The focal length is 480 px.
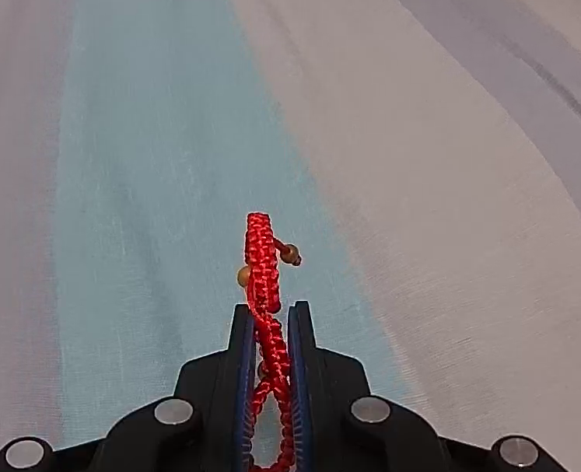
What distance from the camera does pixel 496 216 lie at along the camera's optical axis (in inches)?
9.39

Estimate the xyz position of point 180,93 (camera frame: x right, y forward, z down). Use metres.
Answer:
(-0.071, 0.295, -0.092)

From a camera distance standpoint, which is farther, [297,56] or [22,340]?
[297,56]

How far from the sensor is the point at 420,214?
9.39 inches

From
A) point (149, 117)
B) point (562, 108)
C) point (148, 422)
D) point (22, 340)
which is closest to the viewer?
point (148, 422)

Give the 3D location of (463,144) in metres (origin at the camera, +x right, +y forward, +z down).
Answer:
(0.105, 0.272, -0.054)

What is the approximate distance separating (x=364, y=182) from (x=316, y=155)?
1.24 inches

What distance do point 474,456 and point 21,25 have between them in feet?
1.524

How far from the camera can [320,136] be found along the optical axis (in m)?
0.272

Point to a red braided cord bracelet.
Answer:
(267,320)

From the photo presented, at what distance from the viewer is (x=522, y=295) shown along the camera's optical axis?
0.210 metres

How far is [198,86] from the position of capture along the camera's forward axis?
0.299 m

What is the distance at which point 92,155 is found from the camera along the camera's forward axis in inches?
10.26

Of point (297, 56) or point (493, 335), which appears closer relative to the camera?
point (493, 335)

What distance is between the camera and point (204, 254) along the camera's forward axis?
22.2 centimetres

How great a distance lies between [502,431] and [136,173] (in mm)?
223

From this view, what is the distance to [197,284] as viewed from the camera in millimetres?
212

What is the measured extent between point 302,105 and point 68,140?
0.147 meters
